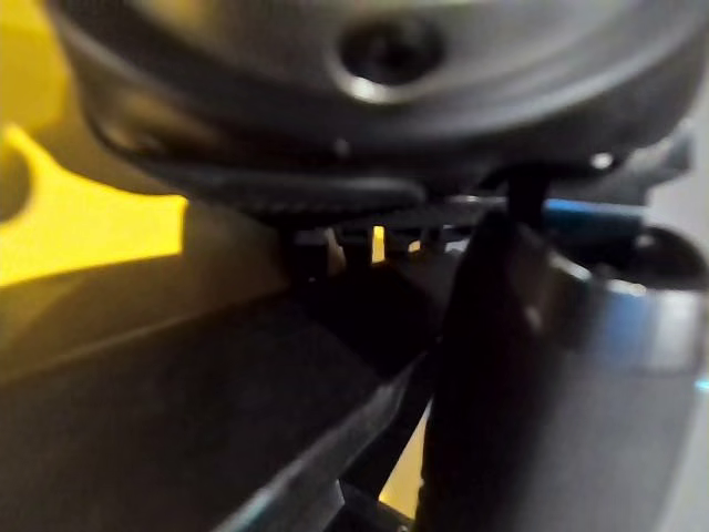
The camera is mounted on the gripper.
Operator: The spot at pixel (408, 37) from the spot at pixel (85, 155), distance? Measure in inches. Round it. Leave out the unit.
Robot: 3
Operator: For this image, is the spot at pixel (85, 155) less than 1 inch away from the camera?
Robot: No
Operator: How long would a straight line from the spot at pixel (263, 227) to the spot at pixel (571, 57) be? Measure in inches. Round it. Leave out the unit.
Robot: 3
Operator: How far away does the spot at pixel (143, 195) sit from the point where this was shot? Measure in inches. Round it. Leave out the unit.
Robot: 3
